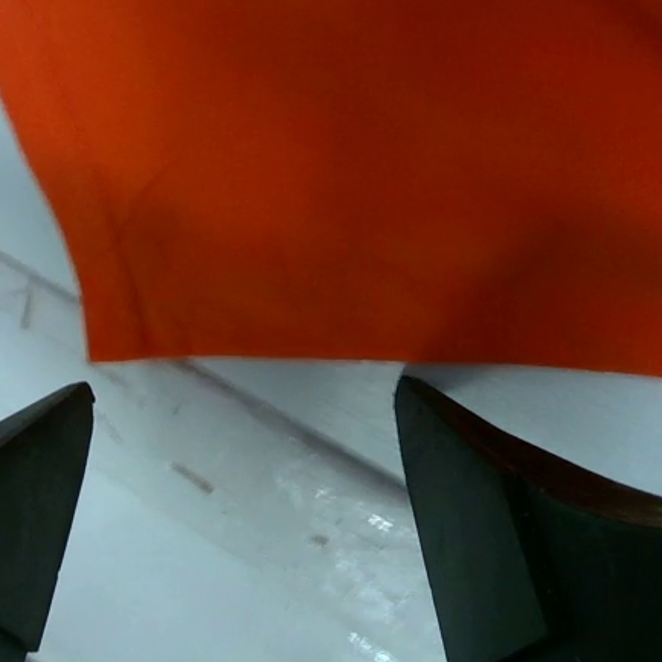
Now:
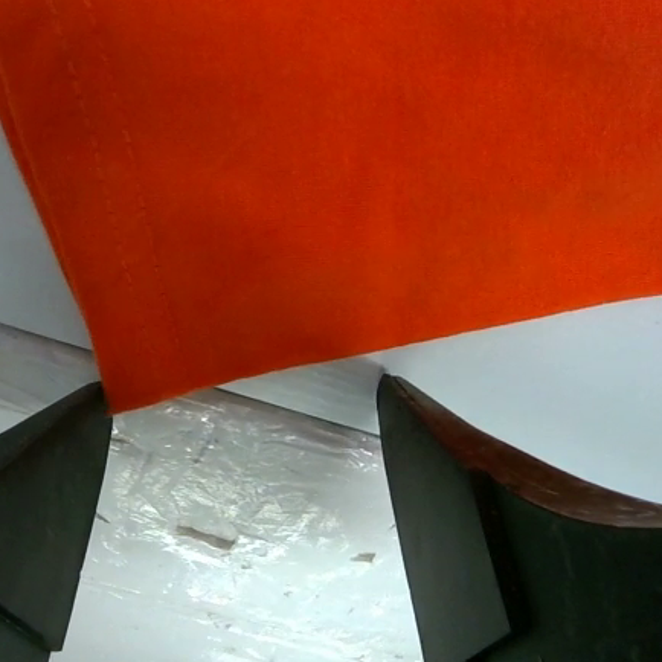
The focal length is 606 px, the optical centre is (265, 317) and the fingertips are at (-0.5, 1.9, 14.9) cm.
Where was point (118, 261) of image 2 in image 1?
[95, 245]
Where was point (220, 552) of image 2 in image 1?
[203, 495]
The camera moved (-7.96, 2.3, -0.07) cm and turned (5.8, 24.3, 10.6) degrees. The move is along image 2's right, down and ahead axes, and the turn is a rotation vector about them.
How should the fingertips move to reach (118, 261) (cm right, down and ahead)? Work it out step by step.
Same point in image 1: (95, 245)
Lens distortion: small
Without the rotation = (95, 245) rotated by (-5.8, -24.3, -10.6) degrees = (-248, 366)
Disparity in x = -248 − 118 = -366 px
Pixels from centre = -248 − 265 = -513 px
Depth = (focal length × move right − pixels from centre × move ahead) ÷ disparity = (606 × (-7.96) − (-513) × (-0.07)) ÷ (-366) = (-4823.76 − 35.91) ÷ (-366) = -4859.67 ÷ (-366) = 13.3 cm
Right of the camera = (x − centre x) × depth ÷ focal length = (118 − 265) × 13.3 ÷ 606 = -3.2 cm
Down from the camera = (y − centre y) × depth ÷ focal length = (261 − 317) × 13.3 ÷ 606 = -1.2 cm
Offset = (right, down, depth) − fingertips = (-3.2, -1.2, 13.3) − (-0.5, 1.9, 14.9) = (-2.7, -3.1, -1.6) cm
Between the fingers? no
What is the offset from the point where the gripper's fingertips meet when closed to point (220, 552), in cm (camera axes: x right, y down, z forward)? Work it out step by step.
Same point in image 1: (203, 495)
Lens distortion: small
Without the rotation = (203, 495) rotated by (-5.8, -24.3, -10.6) degrees = (-44, 631)
Disparity in x = -44 − 220 = -264 px
Pixels from centre = -44 − 265 = -309 px
Depth = (focal length × move right − pixels from centre × move ahead) ÷ disparity = (606 × (-7.96) − (-309) × (-0.07)) ÷ (-264) = (-4823.76 − 21.63) ÷ (-264) = -4845.39 ÷ (-264) = 18.4 cm
Right of the camera = (x − centre x) × depth ÷ focal length = (220 − 265) × 18.4 ÷ 606 = -1.4 cm
Down from the camera = (y − centre y) × depth ÷ focal length = (552 − 317) × 18.4 ÷ 606 = 7.1 cm
Offset = (right, down, depth) − fingertips = (-1.4, 7.1, 18.4) − (-0.5, 1.9, 14.9) = (-0.9, 5.2, 3.5) cm
Between the fingers? no
